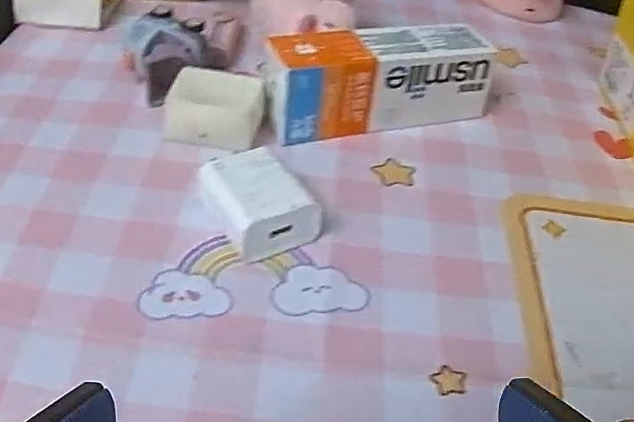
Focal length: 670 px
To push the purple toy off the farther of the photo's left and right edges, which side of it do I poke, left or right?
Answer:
Left
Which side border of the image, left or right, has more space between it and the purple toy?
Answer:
Right
